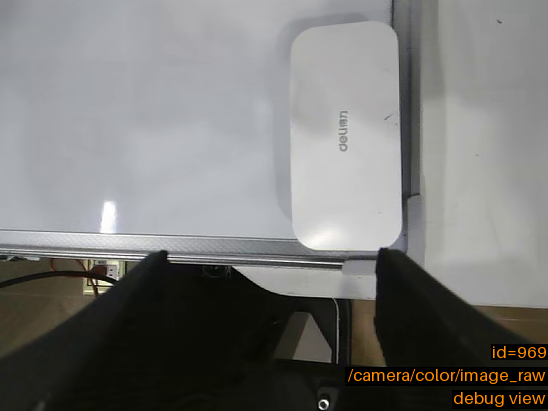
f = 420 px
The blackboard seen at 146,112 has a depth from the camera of 11.6 inches.
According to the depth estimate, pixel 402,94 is 10.3 inches from the camera.
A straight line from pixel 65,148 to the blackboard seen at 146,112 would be 2.6 inches long.
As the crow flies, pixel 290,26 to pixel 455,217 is 6.4 inches.
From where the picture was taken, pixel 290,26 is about 11.0 inches away.
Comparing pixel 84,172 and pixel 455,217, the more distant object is pixel 84,172.
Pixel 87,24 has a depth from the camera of 12.1 inches.
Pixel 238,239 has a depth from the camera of 10.8 inches.
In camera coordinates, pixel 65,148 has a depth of 12.0 inches.
